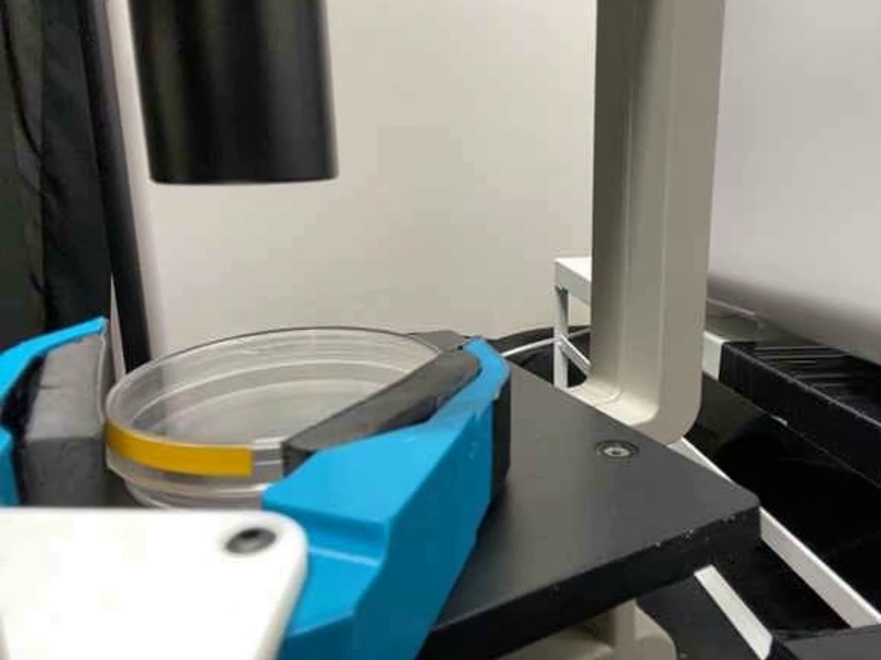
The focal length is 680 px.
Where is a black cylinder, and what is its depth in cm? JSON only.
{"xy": [224, 3], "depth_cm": 14.1}
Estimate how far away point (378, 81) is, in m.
1.041
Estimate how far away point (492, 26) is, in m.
1.055
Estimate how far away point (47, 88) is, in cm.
93.0
